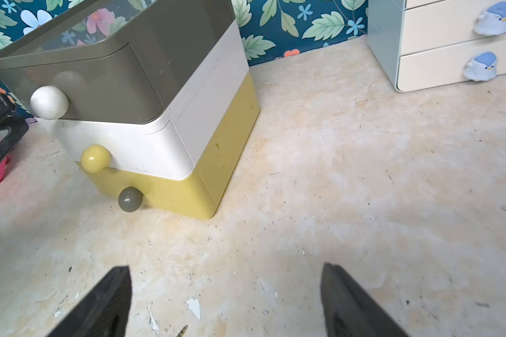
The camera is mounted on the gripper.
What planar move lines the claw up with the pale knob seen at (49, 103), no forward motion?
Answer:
Left 5.8 in and up 0.2 in.
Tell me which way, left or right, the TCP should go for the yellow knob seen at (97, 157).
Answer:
Left.
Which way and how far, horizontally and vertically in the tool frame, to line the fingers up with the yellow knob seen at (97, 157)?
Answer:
Left 5.0 in and down 2.3 in.
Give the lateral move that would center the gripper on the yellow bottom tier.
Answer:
Left 1.3 in.
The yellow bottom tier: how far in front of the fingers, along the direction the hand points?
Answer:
6.3 in.
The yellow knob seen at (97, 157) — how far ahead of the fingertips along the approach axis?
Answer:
6.7 in.
